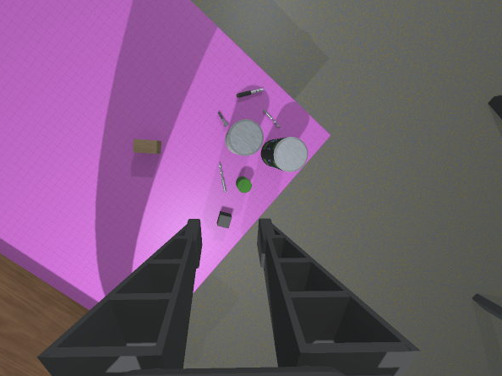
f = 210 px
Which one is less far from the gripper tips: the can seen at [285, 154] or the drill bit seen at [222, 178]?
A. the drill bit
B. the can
B
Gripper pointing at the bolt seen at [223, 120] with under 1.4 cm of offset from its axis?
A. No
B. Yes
A
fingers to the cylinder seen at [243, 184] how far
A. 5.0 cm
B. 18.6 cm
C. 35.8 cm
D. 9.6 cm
C
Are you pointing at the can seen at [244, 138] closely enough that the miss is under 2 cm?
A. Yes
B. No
B
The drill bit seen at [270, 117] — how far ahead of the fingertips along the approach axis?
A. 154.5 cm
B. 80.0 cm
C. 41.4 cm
C
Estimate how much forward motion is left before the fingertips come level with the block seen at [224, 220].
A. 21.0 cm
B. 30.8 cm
B
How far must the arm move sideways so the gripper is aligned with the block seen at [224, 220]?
Left: 1.1 cm.
